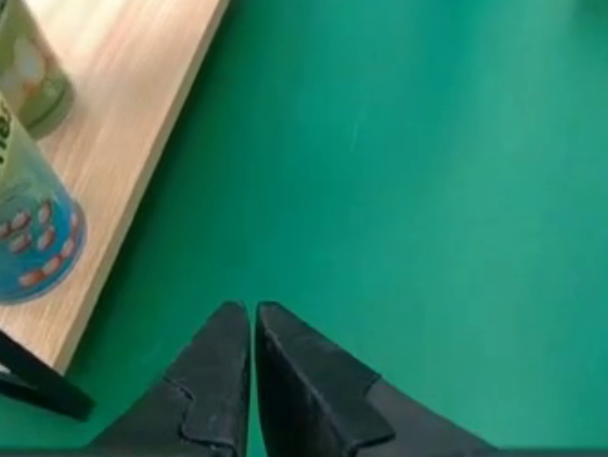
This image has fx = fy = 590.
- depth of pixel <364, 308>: 29.7cm
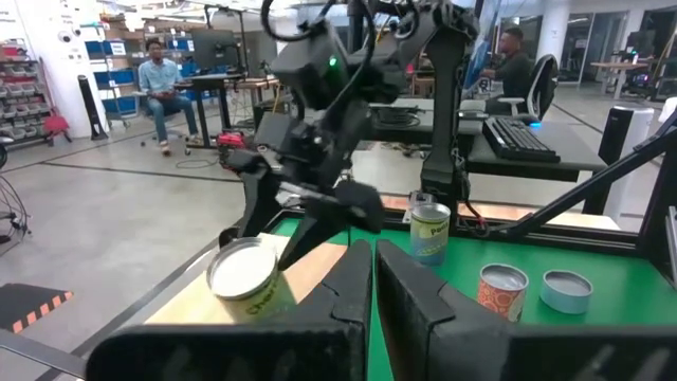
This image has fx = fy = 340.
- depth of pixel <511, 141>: 103.4cm
